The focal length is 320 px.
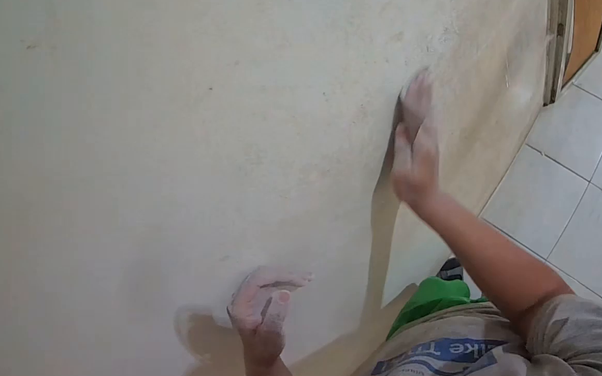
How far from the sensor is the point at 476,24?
388 millimetres

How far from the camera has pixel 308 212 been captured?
38.3 centimetres

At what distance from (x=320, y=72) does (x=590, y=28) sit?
1172 millimetres

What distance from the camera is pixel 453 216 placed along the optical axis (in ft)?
1.282

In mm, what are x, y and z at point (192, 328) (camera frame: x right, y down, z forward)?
(-143, 180, 364)

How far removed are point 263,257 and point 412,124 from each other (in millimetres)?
246

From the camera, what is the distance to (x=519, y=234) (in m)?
1.083

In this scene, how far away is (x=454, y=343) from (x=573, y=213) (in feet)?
3.480

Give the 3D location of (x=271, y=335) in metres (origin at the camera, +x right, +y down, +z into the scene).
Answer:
(-0.038, 0.167, 0.334)

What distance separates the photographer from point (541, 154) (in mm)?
1046

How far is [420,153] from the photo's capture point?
38.0cm

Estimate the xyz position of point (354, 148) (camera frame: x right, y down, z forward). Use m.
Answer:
(0.063, -0.046, 0.368)

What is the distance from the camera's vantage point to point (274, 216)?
0.348m

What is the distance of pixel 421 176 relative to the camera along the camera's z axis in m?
0.388

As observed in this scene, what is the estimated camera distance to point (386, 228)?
0.573 metres
